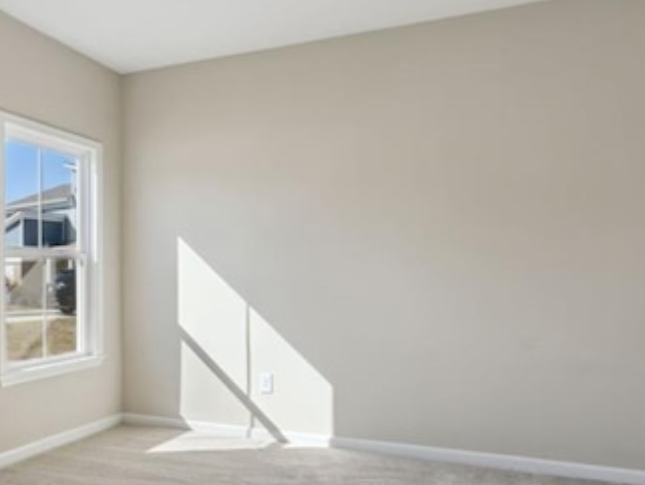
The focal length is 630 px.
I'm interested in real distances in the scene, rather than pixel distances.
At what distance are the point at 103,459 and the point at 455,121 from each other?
301cm

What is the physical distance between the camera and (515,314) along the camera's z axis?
385cm

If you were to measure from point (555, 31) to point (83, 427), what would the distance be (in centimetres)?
390

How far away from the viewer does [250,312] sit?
4384 mm

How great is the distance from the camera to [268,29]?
13.5 ft

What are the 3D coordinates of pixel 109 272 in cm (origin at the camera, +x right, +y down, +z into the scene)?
(-162, 23, 458)

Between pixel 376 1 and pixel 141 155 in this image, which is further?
pixel 141 155

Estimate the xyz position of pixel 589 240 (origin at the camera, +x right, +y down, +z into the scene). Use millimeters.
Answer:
(1467, 5, 3754)

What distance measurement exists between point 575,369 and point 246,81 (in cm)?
281

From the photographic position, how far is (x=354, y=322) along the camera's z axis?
4.14 meters

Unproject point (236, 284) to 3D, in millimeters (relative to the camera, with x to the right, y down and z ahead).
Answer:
(-629, 307, 4434)

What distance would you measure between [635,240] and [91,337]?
3.54 metres

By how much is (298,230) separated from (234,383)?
119 cm

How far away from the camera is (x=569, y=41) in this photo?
12.7 feet

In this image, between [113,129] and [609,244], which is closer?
[609,244]

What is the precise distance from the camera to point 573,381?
373 cm

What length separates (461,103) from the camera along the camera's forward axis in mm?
4025

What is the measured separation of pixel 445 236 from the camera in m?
4.01

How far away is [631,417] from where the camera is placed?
11.9ft

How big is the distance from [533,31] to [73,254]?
325 cm

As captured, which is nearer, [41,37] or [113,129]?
[41,37]
